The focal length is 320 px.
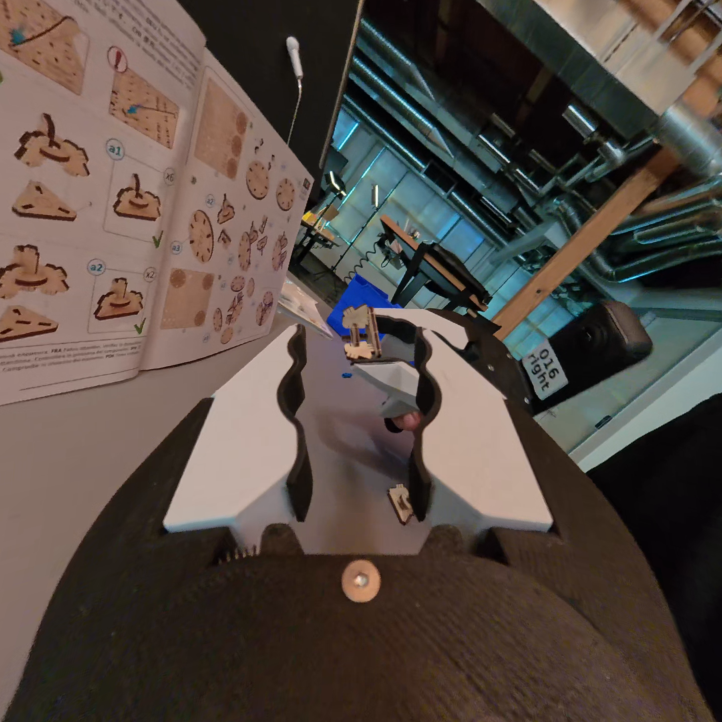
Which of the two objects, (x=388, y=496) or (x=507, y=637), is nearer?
(x=507, y=637)

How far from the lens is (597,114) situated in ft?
7.68

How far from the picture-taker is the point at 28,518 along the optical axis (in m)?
0.11

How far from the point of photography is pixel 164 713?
39mm

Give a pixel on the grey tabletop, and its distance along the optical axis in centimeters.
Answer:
[57,455], 12.9 centimeters

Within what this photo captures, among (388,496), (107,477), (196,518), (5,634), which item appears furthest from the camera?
(388,496)

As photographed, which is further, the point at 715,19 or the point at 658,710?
the point at 715,19

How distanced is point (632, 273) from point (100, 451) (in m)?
4.48

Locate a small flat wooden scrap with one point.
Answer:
[401,503]

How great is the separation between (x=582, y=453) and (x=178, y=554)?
3.47 meters

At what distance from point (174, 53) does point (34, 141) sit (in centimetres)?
7.1

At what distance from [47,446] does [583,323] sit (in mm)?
293

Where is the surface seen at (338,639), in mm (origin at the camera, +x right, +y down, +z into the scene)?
(-3, 38, 44)

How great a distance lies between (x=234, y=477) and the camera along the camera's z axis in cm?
7.0

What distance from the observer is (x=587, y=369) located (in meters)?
0.21

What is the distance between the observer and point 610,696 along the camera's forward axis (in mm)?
39

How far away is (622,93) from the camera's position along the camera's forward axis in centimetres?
199.6

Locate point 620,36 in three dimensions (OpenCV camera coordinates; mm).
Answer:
(1559, -1939, 1906)

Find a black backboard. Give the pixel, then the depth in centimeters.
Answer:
[248, 27], 19.8 centimeters

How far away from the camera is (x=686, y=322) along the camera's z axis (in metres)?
3.03

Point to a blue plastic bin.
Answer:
(367, 295)
